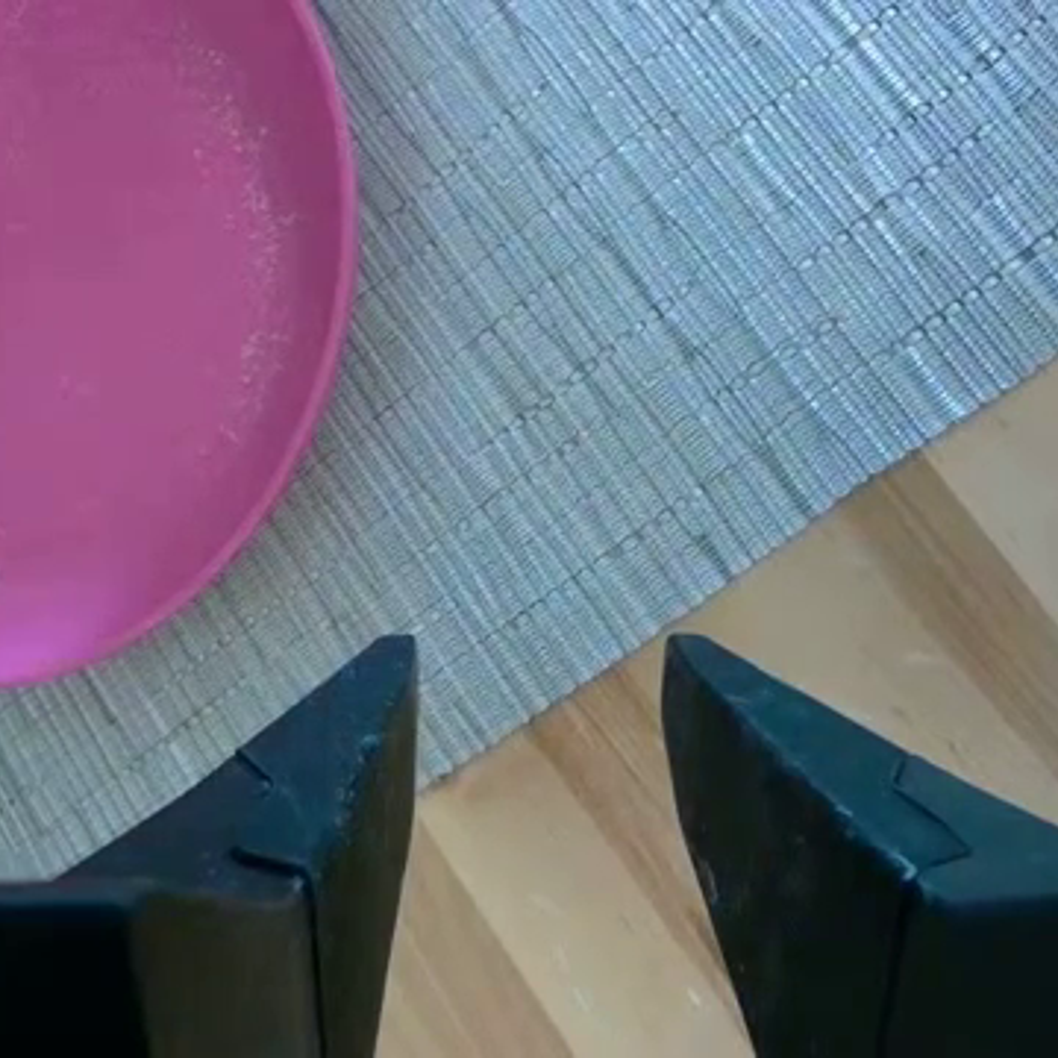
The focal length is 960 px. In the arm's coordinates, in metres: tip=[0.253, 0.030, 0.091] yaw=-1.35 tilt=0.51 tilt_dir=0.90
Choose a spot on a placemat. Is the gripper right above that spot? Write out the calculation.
Placemat: at (759, 218)
Spot straight below the gripper: (672, 628)
Error right in the picture ≈ 0.019 m
Error up in the picture ≈ 0.083 m
Picture right, in the arm's axes = (cos(yaw), sin(yaw)) = (cos(-1.35), sin(-1.35)) = (0.219, -0.976)
Picture up, in the arm's axes = (-sin(yaw), cos(yaw)) = (0.976, 0.219)
Move = error right × picture right + error up × picture up = 0.019 × (0.219, -0.976) + 0.083 × (0.976, 0.219) = (0.085, 0.000) m
New position = tip + move = (0.253, 0.030) + (0.085, 0.000) = (0.338, 0.030) m
Length of the move = √(0.085² + 0.000²) = 0.085 m
Lined up (within 0.02 m)? 0.085 ≥ 0.02, so no
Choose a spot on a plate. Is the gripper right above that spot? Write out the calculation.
Plate: at (1, 224)
Spot straight below the gripper: (672, 628)
Error right in the picture ≈ -0.161 m
Error up in the picture ≈ 0.097 m
Picture right, in the arm's axes = (cos(yaw), sin(yaw)) = (cos(-1.35), sin(-1.35)) = (0.219, -0.976)
Picture up, in the arm's axes = (-sin(yaw), cos(yaw)) = (0.976, 0.219)
Move = error right × picture right + error up × picture up = -0.161 × (0.219, -0.976) + 0.097 × (0.976, 0.219) = (0.059, 0.178) m
New position = tip + move = (0.253, 0.030) + (0.059, 0.178) = (0.312, 0.208) m
Length of the move = √(0.059² + 0.178²) = 0.188 m
Lined up (within 0.02 m)? 0.188 ≥ 0.02, so no
